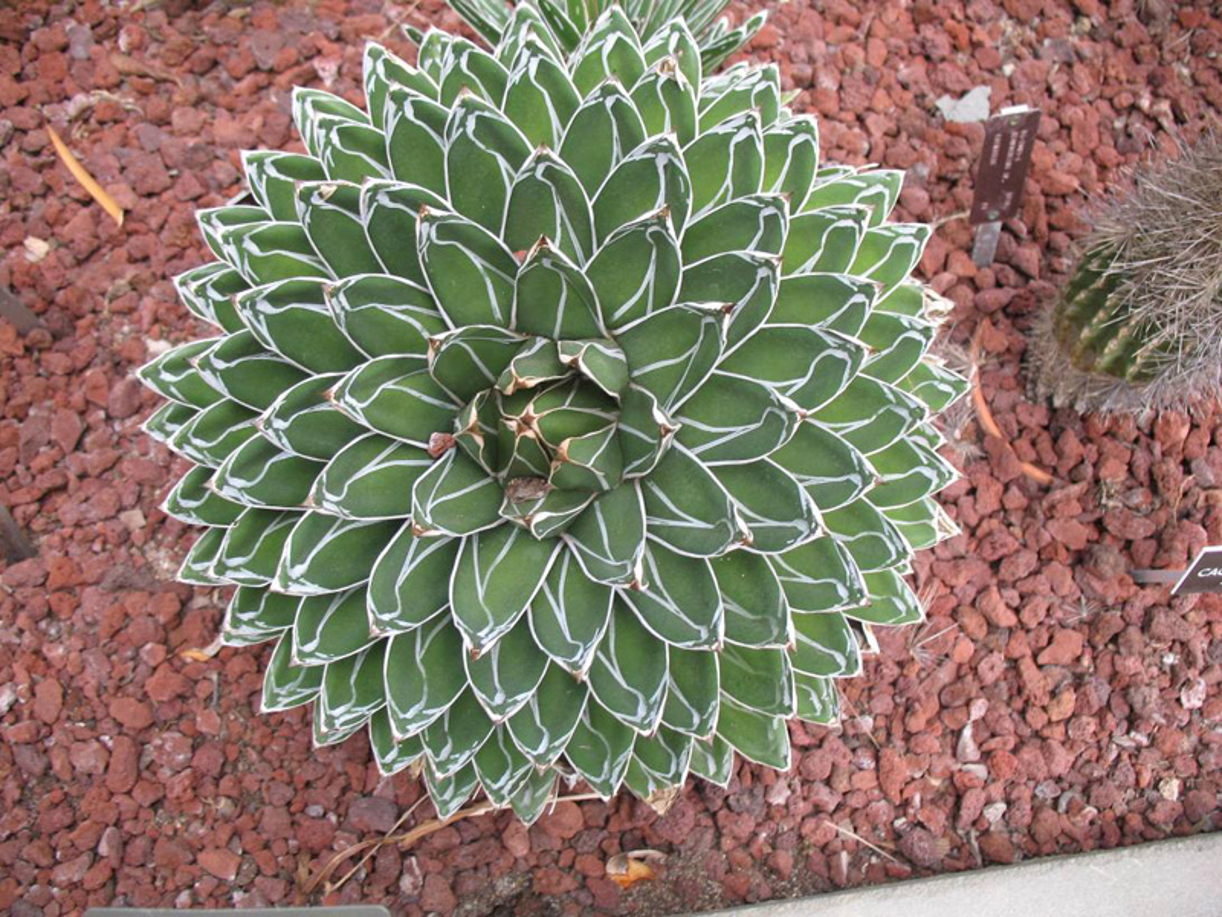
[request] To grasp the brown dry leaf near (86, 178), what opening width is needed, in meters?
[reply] 0.01
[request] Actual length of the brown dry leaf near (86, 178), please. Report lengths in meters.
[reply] 0.09
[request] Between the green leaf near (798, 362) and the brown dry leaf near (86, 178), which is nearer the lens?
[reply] green leaf
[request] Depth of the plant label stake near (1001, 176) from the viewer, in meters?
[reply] 0.89
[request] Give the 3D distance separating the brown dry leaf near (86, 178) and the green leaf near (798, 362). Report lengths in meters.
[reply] 0.56
